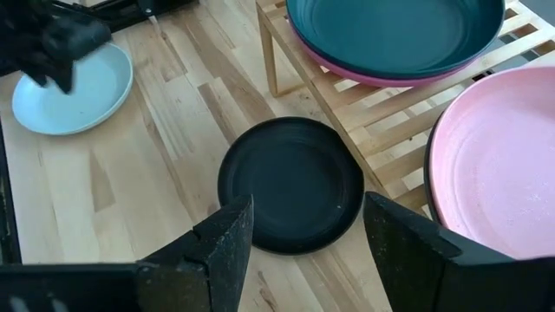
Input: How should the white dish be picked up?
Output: Grip its rim, keep it level
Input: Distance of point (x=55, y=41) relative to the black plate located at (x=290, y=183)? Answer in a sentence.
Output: It comes to 12 inches.
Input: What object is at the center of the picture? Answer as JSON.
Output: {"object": "black plate"}
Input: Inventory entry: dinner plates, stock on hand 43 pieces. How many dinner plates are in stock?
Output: 43 pieces
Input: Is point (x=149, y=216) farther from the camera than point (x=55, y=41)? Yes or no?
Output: Yes
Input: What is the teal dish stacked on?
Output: A pink dish
